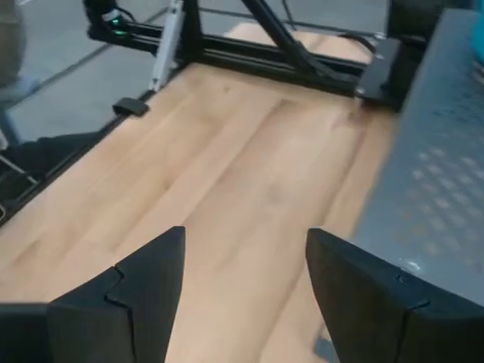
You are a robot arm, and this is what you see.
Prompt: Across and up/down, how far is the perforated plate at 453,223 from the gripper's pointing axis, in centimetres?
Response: right by 10.9, then down by 2.2

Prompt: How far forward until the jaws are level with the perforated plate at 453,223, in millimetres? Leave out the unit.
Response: 54

